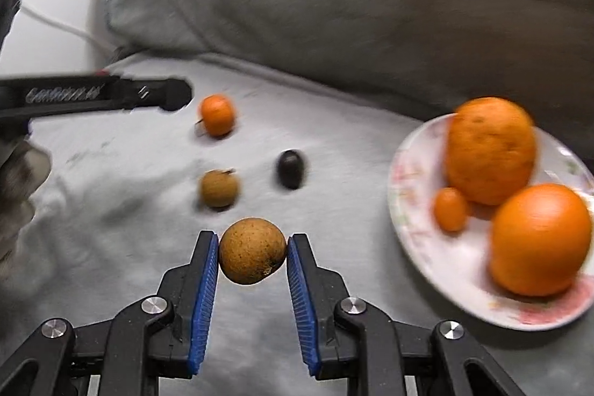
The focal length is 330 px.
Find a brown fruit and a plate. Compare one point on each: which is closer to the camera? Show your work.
Brown fruit: at (251, 245), depth ≈ 11.4 cm
Plate: at (451, 264), depth ≈ 16.0 cm
Comparison: 11.4 < 16.0
Answer: brown fruit
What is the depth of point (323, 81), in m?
0.34
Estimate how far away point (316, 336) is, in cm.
7.1
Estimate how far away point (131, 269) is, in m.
0.21
